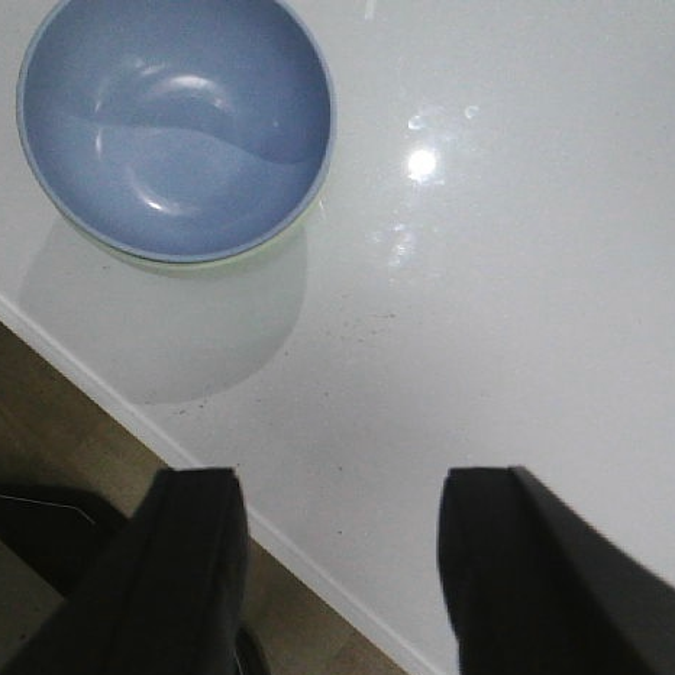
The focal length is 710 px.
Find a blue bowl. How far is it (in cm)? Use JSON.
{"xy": [177, 123], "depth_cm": 37.4}
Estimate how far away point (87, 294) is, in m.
0.37
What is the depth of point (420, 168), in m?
0.40
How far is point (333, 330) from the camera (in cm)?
36.4
